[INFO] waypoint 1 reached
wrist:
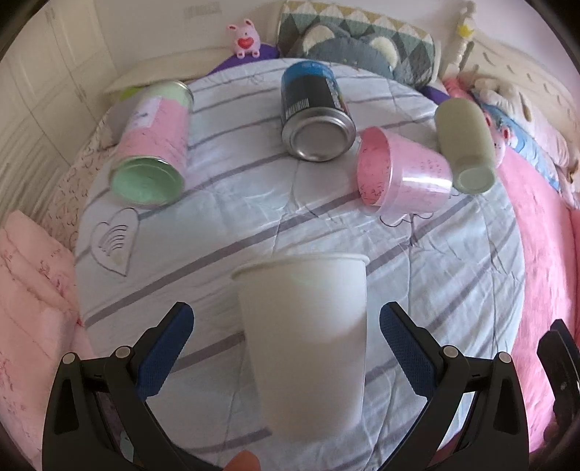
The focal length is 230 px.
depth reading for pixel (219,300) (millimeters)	141
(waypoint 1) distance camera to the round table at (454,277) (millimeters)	152
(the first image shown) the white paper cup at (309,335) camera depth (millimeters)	84
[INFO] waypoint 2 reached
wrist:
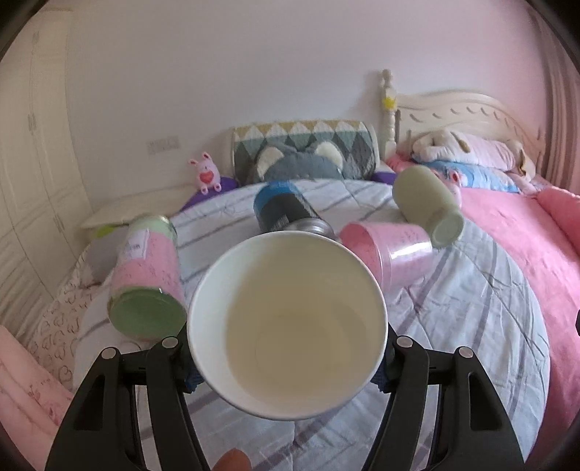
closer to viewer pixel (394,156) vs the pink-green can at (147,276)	pink-green can at (147,276)
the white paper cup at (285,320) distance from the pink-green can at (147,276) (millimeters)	113
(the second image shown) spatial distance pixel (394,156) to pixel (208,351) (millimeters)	1270
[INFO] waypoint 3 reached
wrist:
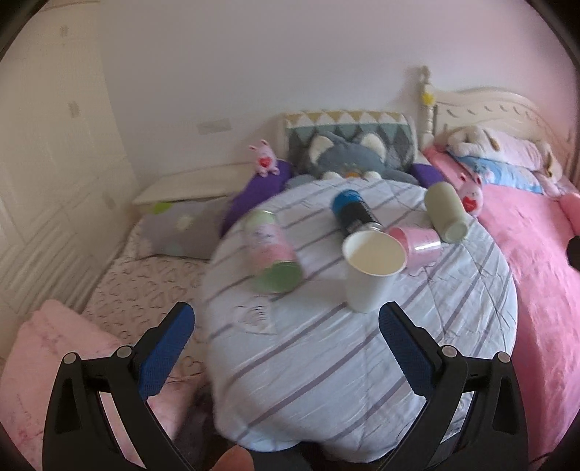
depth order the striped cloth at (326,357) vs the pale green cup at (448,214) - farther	pale green cup
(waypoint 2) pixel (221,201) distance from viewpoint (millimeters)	385
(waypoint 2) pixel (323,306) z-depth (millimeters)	85
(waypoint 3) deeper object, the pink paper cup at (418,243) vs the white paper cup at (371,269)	pink paper cup
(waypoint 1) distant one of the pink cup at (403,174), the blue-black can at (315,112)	blue-black can
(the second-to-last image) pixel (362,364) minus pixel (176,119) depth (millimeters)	-1001
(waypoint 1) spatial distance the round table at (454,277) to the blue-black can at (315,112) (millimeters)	176
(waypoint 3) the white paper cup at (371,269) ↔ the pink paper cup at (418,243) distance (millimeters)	116
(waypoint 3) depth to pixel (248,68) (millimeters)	1025
